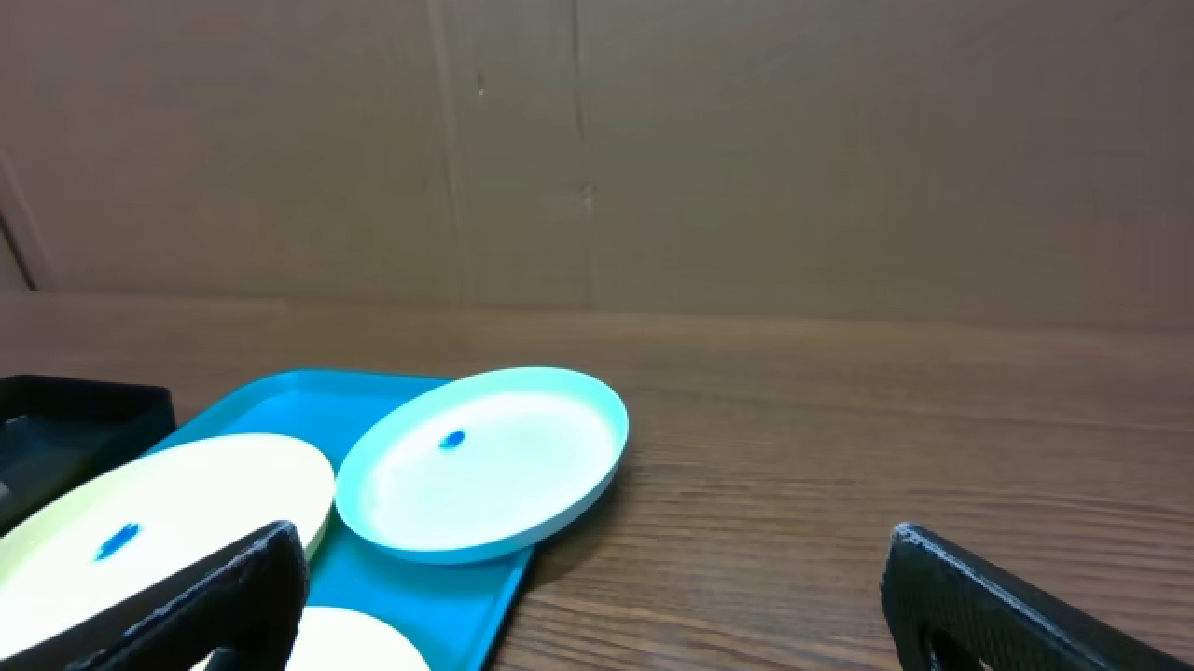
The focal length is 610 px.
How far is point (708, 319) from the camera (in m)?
0.612
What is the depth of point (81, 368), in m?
0.600
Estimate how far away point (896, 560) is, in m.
0.092
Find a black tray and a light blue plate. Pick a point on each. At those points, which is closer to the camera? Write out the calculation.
Black tray: pixel (81, 425), depth ≈ 48.6 cm
Light blue plate: pixel (482, 465), depth ≈ 40.5 cm
Comparison: 40.5 < 48.6
Answer: light blue plate
